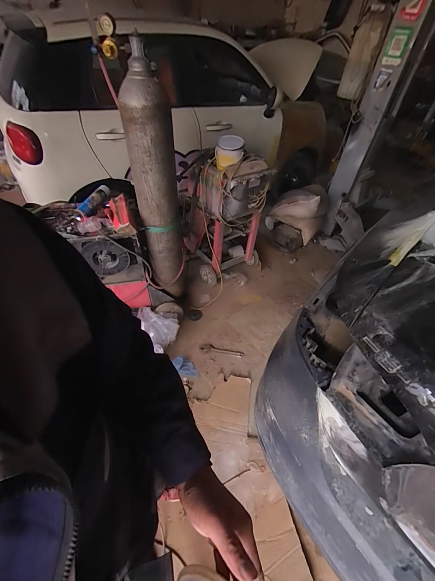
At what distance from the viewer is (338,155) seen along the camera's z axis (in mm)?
2343

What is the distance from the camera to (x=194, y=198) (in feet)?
6.21

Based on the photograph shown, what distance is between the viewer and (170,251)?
162.1 centimetres

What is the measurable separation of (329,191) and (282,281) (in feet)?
2.93

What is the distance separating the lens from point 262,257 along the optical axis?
2.44m

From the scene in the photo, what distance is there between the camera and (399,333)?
1.583 ft

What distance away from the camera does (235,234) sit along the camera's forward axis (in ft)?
6.55

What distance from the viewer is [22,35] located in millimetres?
1864

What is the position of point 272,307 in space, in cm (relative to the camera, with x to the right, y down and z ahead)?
(42.3, 13.1, 207.1)

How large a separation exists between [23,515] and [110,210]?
1.54m

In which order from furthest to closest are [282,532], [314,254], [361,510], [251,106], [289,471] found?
[314,254]
[251,106]
[282,532]
[289,471]
[361,510]

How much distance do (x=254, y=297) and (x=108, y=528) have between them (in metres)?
1.91

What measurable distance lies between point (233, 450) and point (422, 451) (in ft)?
3.36

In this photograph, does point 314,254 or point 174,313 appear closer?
point 174,313

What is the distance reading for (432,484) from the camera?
496 mm

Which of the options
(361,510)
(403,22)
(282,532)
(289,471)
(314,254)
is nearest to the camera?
(361,510)

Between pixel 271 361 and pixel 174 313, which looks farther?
pixel 174 313

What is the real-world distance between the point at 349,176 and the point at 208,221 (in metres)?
1.28

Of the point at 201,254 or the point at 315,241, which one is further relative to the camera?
the point at 315,241

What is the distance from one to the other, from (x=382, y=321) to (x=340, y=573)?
0.67m

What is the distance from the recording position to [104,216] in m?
1.42

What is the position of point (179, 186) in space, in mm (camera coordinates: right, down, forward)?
(-311, -846, 2172)

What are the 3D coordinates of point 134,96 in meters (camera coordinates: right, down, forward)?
(-0.335, -0.781, 1.076)
